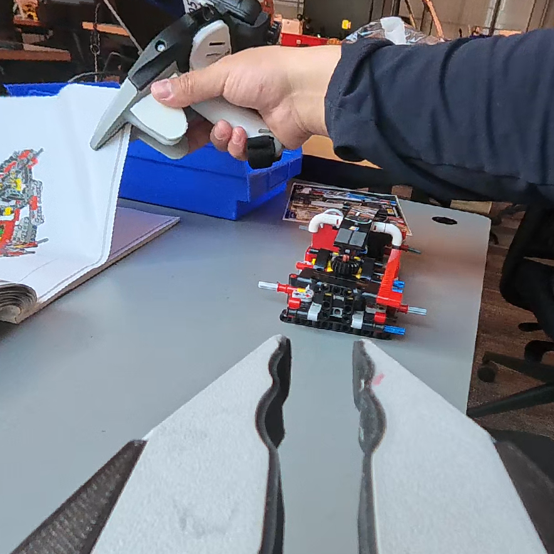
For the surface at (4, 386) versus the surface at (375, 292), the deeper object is the surface at (375, 292).
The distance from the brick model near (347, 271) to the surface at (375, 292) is 28mm.
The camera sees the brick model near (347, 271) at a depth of 367mm.
